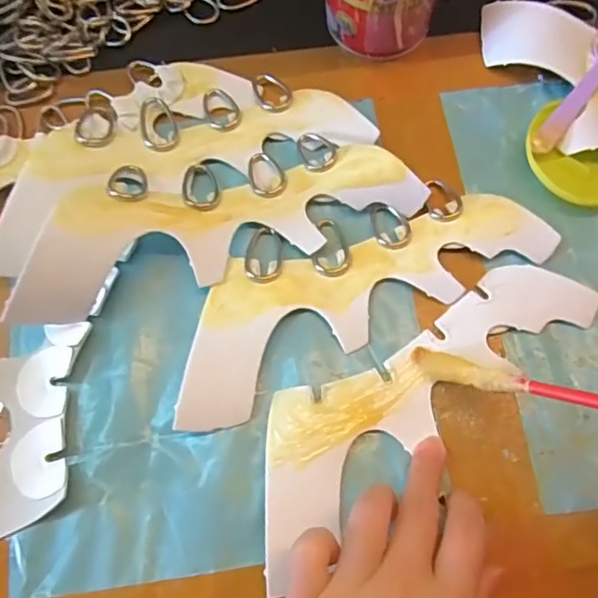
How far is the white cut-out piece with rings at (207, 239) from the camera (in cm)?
30.5
